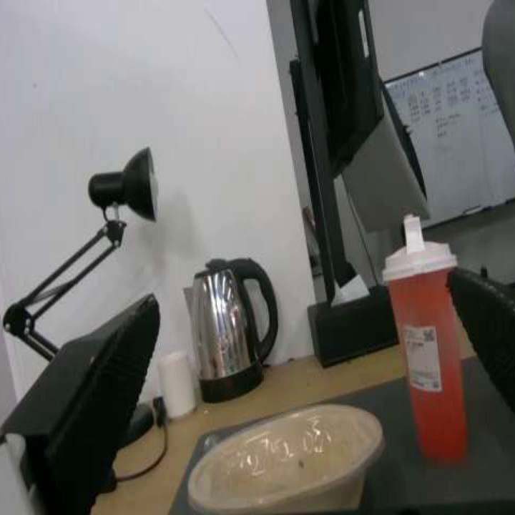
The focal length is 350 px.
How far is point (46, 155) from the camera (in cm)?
94.1
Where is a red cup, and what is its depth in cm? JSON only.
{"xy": [430, 357], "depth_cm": 40.5}
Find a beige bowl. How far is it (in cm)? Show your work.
Pixel: (287, 458)
Opposite edges: (196, 463), (377, 456)
Apparent size = √((377 − 196)² + (463 − 456)²) = 181 px
Real size ≈ 20.5 cm
Distance from the camera = focal length × real size ÷ apparent size = 350 × 20.5 ÷ 181 = 39.6 cm
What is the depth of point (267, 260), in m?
0.925
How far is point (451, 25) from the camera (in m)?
2.856
